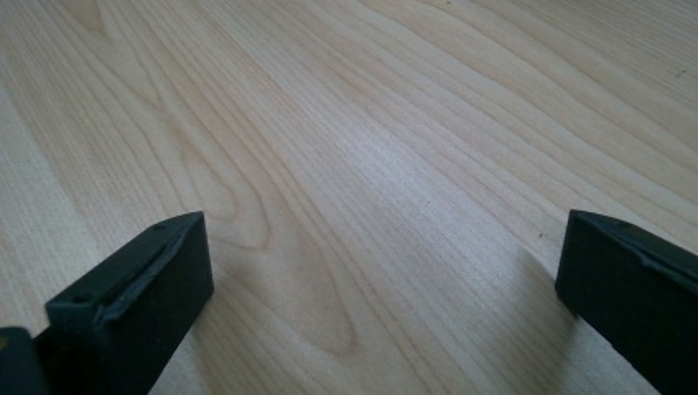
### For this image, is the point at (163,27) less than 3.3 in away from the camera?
nope

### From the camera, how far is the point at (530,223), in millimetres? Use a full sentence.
The point at (530,223) has a depth from the camera of 109 mm.

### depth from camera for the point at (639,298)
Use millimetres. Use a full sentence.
The estimated depth of the point at (639,298) from the camera is 63 mm.

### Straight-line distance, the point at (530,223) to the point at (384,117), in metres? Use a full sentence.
The direct distance between the point at (530,223) and the point at (384,117) works out to 0.059 m.

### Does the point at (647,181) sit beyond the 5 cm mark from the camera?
yep

